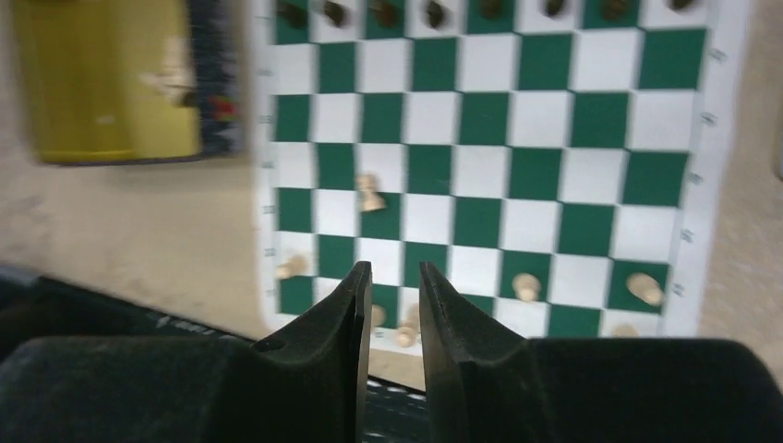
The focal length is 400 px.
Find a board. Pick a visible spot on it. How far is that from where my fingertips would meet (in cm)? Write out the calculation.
Where the fingertips would meet: at (394, 269), depth ≈ 15.0 cm
Board: at (534, 125), depth ≈ 27.1 cm
Forward = object depth − fingertip depth = 27.1 − 15.0 = 12.1 cm
Right of the fingertips ≈ 9.3 cm
Down from the fingertips ≈ -8.5 cm
Total distance = √(forward² + right² + down²) = √(12.1² + 9.3² + (-8.5)²) = 17.5 cm
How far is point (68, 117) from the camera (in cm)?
35.1
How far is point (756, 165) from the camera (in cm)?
24.3
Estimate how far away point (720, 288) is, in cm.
26.0
